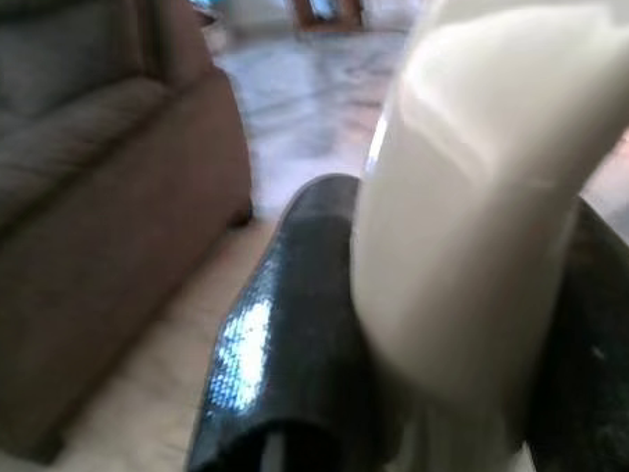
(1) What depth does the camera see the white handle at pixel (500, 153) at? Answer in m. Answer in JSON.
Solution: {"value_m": 0.079}
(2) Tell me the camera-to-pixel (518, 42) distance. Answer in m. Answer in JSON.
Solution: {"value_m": 0.079}
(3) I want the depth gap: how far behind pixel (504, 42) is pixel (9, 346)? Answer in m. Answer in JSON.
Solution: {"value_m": 0.930}
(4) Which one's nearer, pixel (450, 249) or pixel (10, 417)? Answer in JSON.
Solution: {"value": "pixel (450, 249)"}
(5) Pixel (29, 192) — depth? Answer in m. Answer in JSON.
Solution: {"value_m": 1.009}
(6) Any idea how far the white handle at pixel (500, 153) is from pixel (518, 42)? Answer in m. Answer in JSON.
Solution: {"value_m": 0.017}
